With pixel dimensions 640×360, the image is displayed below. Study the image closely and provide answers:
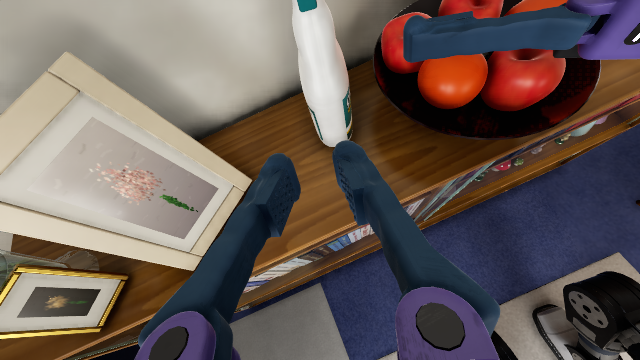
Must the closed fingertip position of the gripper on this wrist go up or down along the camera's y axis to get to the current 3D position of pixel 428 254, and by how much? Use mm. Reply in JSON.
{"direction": "down", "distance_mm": 27}

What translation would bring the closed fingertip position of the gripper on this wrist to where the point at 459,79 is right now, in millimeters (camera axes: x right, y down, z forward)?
(149, -100, 111)

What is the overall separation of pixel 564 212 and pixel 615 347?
1.766ft

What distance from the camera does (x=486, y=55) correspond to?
318mm

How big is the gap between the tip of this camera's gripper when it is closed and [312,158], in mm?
227

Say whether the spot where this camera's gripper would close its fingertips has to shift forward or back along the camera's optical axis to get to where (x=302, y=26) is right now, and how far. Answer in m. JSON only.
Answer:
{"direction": "forward", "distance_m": 0.082}

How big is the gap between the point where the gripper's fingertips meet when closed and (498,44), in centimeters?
14.0

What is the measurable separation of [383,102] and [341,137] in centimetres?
10.3

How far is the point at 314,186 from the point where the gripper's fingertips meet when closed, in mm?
209

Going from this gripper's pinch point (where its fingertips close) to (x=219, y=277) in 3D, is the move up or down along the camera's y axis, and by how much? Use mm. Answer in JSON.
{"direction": "down", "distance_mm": 38}

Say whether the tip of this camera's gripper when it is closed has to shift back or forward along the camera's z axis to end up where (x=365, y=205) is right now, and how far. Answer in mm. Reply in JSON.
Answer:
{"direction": "back", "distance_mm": 37}

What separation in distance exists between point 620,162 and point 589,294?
2.662ft

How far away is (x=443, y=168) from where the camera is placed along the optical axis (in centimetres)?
31.9

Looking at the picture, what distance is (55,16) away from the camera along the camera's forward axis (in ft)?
0.750

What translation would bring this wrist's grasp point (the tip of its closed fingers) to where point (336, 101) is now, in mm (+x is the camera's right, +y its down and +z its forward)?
(21, -83, 129)

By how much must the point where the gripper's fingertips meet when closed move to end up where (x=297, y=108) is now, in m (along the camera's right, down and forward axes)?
(-0.036, -0.116, 0.265)

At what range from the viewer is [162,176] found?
0.883ft

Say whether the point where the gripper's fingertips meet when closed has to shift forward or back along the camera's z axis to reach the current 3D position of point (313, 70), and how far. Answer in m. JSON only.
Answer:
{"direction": "forward", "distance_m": 0.106}

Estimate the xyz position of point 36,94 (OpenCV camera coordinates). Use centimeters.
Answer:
(-22.4, -6.8, 18.6)

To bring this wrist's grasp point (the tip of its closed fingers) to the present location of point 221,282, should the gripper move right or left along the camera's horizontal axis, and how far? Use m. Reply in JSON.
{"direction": "left", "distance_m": 0.030}
